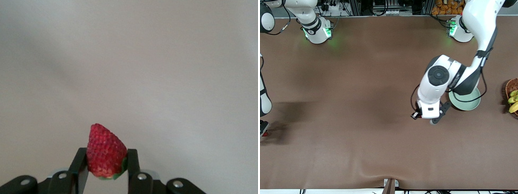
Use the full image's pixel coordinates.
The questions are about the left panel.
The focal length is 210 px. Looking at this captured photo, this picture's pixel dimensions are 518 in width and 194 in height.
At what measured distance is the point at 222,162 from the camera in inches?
15.00

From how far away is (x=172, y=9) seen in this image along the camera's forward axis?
32.9cm

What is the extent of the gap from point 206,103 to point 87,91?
20.3cm

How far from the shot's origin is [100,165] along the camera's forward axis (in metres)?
0.14

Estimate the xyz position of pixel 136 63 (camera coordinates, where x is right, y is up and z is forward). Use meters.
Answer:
(0.013, 0.055, 0.335)

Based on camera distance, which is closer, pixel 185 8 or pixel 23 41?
pixel 23 41

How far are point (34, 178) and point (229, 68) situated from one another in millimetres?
342

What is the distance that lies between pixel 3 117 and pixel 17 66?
8.6 centimetres

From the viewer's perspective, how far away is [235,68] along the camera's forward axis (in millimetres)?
356

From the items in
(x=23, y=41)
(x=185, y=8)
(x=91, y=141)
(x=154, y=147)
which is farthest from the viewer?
(x=154, y=147)

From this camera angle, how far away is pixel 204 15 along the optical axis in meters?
0.34

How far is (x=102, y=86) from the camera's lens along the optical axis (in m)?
0.33

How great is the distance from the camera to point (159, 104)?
1.147ft

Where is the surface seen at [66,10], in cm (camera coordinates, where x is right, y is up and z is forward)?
(-9.8, 13.5, 31.2)

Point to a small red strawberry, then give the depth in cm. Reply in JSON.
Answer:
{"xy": [105, 151], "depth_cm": 14.5}

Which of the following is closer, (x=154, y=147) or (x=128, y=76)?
(x=128, y=76)

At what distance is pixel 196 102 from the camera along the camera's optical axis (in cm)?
35.7

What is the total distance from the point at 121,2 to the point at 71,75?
0.461 feet
